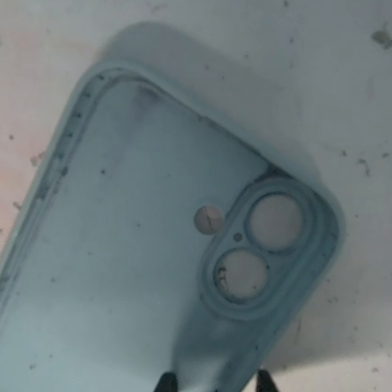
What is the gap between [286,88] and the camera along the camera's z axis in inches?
3.23

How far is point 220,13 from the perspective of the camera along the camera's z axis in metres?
0.081

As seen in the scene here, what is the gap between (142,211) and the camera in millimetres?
90

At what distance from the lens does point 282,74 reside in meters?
0.081

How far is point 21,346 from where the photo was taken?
0.107 metres

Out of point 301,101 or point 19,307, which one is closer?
point 301,101

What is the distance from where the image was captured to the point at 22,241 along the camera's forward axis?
3.92 inches

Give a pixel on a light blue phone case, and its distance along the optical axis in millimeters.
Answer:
(123,263), 95 millimeters

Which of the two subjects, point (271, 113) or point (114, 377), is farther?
point (114, 377)

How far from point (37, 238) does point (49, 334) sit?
0.100ft

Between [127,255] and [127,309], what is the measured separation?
0.66 inches

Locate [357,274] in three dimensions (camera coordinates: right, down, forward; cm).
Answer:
(4.8, 2.2, 9.1)

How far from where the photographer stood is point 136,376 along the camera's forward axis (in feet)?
0.338

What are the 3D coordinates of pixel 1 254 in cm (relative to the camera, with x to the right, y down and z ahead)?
(-6.0, 1.7, 10.0)

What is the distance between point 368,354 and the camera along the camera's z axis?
0.096 metres

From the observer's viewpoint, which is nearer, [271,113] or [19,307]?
[271,113]

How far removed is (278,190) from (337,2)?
0.045 m

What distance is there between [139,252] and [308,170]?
52mm
